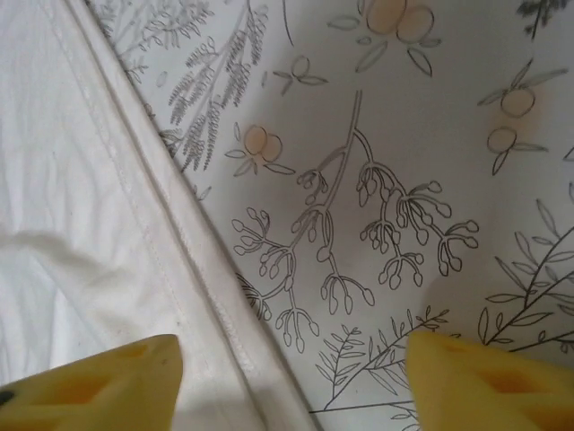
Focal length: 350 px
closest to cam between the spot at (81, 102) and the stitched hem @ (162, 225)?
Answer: The stitched hem @ (162, 225), by the look of it.
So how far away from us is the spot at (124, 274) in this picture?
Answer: It's 181 mm away.
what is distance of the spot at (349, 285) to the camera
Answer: Roughly 109 mm from the viewpoint.
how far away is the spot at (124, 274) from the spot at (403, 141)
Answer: About 154 mm, straight-line.
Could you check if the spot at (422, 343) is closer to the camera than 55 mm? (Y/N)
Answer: N
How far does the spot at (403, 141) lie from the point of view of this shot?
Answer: 97 mm or so.
